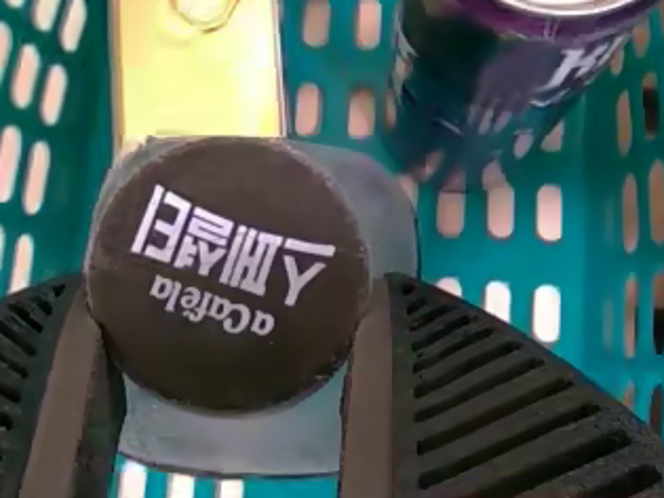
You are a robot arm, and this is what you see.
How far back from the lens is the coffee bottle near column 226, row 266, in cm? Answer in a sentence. In camera coordinates, the coffee bottle near column 226, row 266 has a depth of 11.1 centimetres.
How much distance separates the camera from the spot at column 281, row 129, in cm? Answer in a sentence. Seen from the camera, the spot at column 281, row 129 lies at a depth of 26.4 centimetres.
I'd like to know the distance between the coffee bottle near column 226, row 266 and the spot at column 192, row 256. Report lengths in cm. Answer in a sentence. The coffee bottle near column 226, row 266 and the spot at column 192, row 256 sit about 0.5 centimetres from each other.
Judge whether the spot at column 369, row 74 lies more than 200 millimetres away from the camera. Yes
